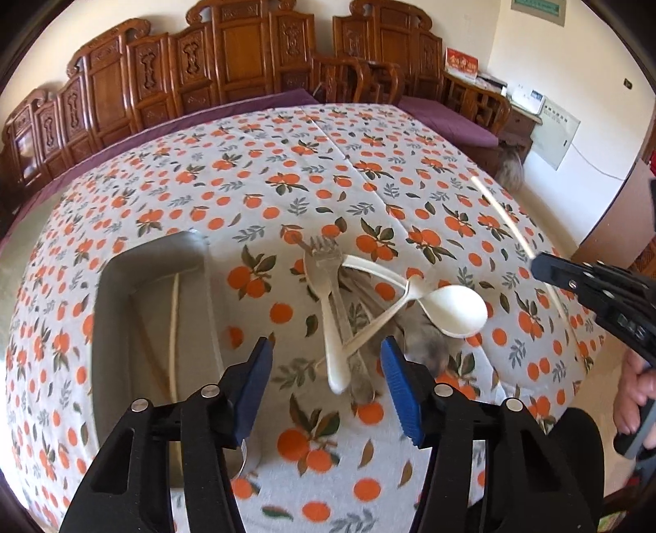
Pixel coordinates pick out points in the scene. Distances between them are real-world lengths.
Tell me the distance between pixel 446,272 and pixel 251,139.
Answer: approximately 41.7cm
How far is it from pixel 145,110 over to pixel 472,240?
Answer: approximately 138.0cm
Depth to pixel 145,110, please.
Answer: approximately 75.5cm
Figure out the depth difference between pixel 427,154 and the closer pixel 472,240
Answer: approximately 13.3cm
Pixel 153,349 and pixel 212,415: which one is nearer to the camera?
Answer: pixel 212,415
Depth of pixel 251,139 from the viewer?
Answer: approximately 42.2cm
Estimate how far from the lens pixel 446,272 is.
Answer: approximately 26.1cm
